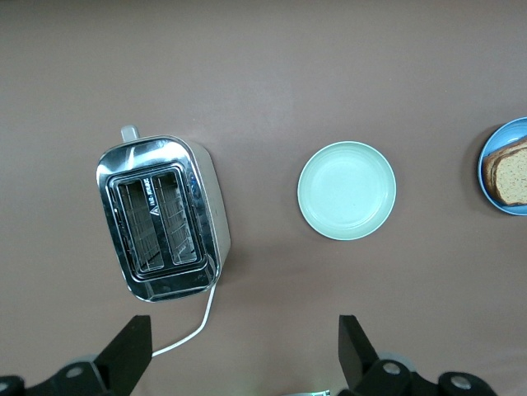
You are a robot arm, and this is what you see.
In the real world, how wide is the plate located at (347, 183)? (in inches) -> 7.8
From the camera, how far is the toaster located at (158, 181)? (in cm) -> 48.4
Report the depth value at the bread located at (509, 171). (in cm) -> 63.5
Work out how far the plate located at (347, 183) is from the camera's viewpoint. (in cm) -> 65.4
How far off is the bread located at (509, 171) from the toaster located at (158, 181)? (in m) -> 0.670
